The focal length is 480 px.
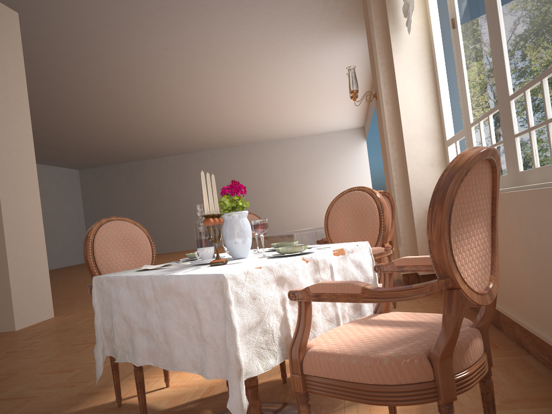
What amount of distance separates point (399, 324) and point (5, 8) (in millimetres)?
5897

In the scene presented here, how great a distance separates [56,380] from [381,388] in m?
2.42

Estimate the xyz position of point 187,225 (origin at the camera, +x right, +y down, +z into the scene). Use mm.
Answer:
(-3671, 532, 19907)

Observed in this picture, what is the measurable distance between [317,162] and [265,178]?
2210 millimetres

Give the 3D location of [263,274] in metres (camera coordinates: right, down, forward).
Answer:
(-0.04, 0.19, 1.44)

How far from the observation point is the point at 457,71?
3573 mm

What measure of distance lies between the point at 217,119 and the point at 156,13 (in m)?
7.34

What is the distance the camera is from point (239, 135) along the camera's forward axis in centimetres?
1721

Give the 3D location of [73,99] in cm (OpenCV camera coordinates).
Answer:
(-447, -250, 1055)

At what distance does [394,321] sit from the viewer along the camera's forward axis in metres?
1.56

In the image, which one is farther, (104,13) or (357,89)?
(104,13)

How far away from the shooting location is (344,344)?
1360mm

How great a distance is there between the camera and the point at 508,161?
274 centimetres

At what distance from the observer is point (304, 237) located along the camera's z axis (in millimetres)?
3877

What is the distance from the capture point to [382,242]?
7.92ft

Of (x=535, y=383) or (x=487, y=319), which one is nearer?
(x=487, y=319)

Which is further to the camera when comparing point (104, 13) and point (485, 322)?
point (104, 13)

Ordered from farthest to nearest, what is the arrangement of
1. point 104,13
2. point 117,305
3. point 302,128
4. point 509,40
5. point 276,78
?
point 302,128, point 276,78, point 104,13, point 509,40, point 117,305

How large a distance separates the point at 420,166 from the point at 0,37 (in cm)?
472

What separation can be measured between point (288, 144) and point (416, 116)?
15008 mm

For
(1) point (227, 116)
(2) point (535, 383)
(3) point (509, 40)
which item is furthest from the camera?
(1) point (227, 116)

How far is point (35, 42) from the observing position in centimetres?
741

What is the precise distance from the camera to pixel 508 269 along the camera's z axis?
8.20ft
